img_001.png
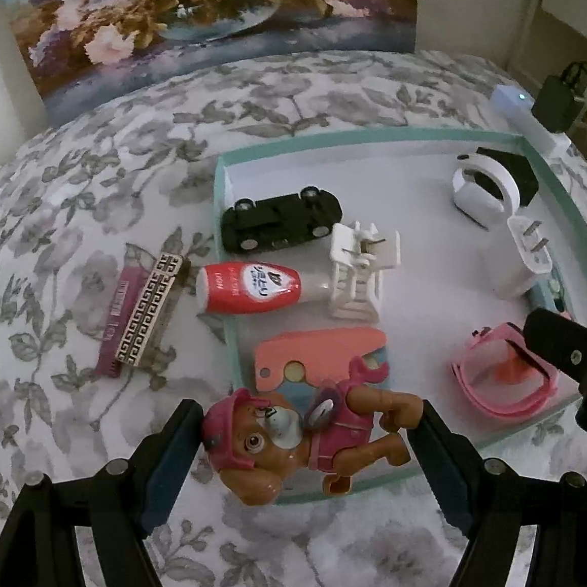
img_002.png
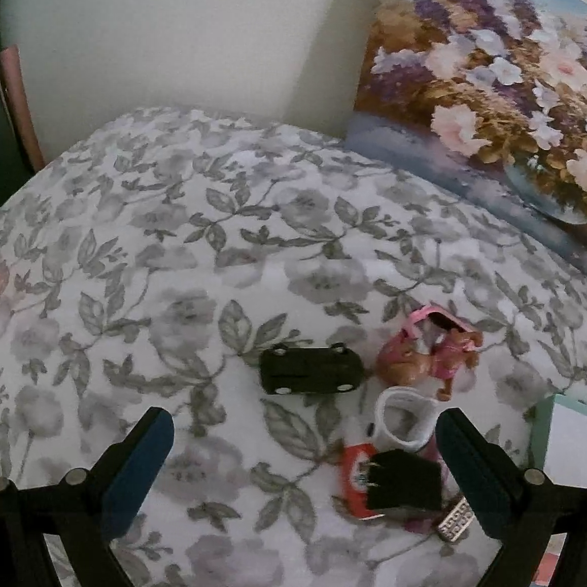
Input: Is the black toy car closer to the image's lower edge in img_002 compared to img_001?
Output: yes
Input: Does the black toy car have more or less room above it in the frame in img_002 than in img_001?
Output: more
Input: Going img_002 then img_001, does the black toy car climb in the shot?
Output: yes
